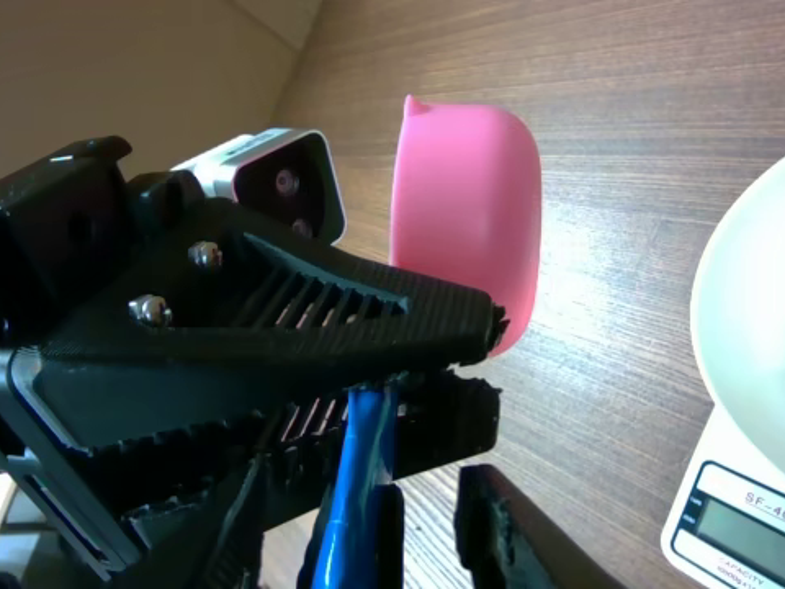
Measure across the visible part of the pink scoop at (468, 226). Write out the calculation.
Physical size ≈ 3.4 cm
Edge pixels: (391, 220), (538, 232)
Size in pixels = √((538 − 391)² + (232 − 220)²) = 147 px
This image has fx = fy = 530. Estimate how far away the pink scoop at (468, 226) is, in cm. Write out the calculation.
Depth = focal length × physical size / size in pixels = 530 × 3.4 / 147 = 12.3 cm
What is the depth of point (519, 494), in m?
0.08
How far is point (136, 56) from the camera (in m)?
0.71
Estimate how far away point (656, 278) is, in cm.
34.9
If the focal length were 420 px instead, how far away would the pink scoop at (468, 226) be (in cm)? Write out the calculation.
Depth = focal length × physical size / size in pixels = 420 × 3.4 / 147 = 9.7 cm
